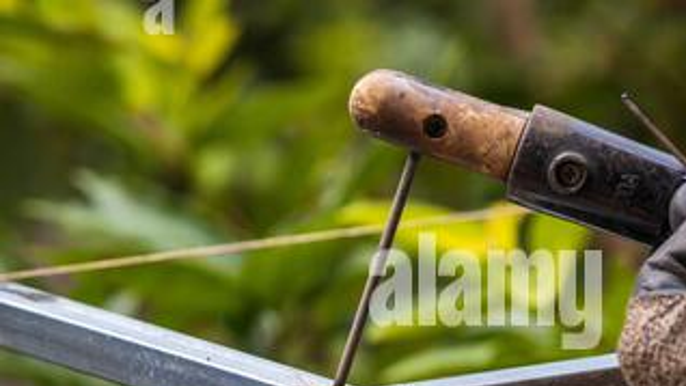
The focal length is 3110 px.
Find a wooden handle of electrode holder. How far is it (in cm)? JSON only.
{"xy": [438, 121], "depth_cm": 122.5}
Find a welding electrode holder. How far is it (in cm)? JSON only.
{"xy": [527, 154], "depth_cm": 123.2}
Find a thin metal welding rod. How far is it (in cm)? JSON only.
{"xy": [374, 277], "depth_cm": 124.6}
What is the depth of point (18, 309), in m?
1.41
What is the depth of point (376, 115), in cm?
121.8
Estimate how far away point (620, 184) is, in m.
1.24
